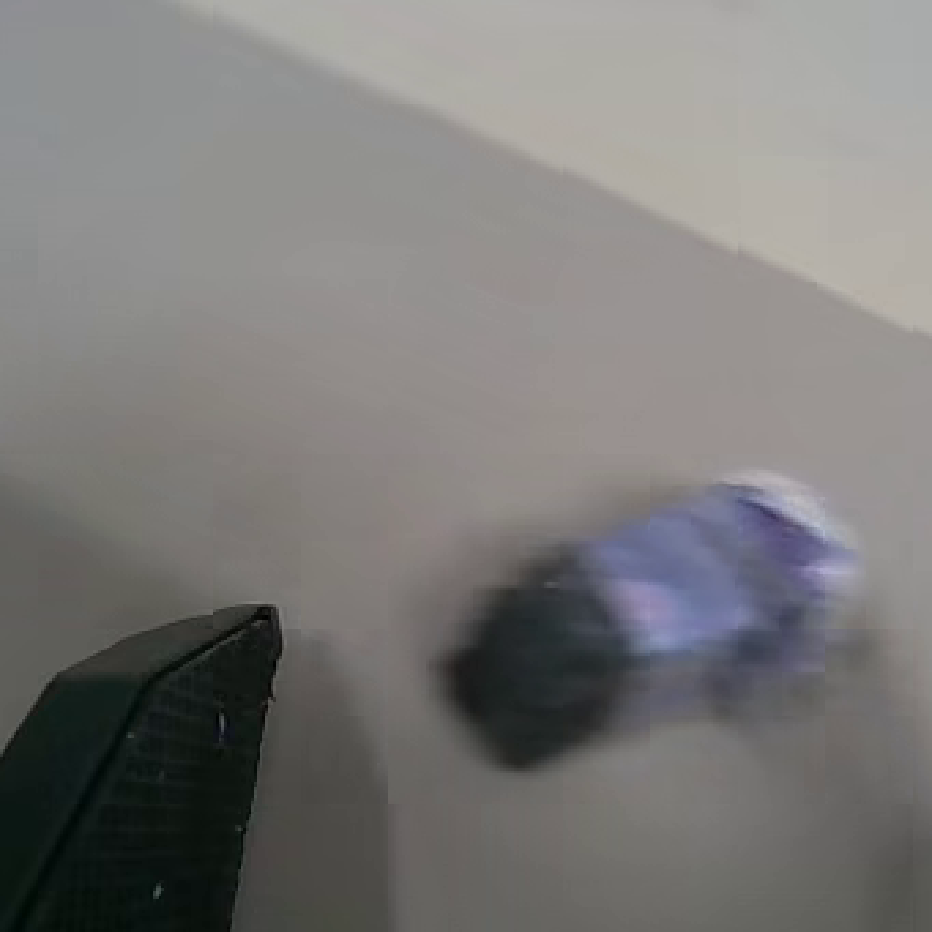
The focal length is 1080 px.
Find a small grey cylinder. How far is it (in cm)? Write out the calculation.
Position in the image: (701, 586)
Opposite edges: (621, 521), (682, 713)
Size in the image = sqrt((682 - 621)^2 + (713 - 521)^2) = 201 px
Real size: about 1.9 cm
Depth = focal length * real size / size in the image = 1080 * 1.9 / 201 = 10.2 cm
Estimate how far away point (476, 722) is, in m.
0.098
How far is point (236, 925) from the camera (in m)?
0.087
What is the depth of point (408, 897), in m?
0.090
